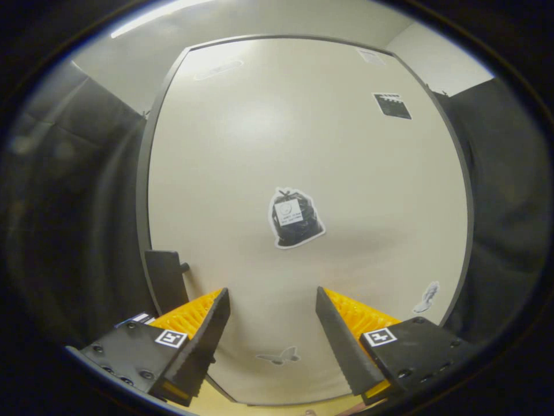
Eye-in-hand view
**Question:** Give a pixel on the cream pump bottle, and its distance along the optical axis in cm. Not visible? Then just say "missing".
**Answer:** missing

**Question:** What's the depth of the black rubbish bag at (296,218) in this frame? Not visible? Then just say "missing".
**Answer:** 14.7 cm

